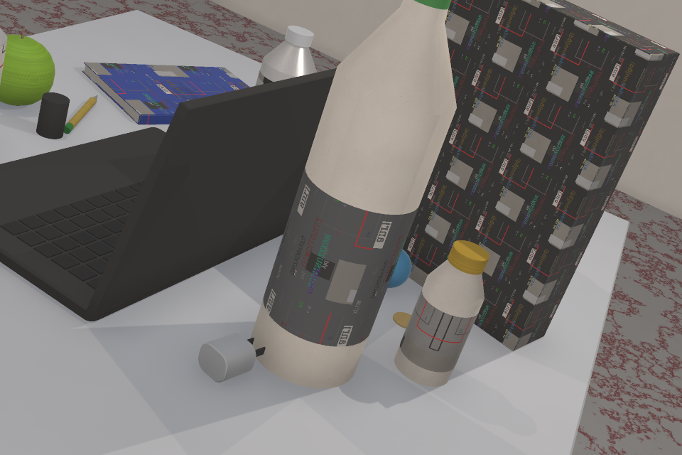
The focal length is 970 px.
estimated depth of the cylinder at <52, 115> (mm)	956
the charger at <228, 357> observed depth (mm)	697
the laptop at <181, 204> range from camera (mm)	709
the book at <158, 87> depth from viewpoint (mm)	1145
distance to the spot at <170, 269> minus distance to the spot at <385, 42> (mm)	132
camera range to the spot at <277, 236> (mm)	928
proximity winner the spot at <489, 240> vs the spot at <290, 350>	spot at <290, 350>
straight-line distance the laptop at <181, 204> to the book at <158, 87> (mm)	472
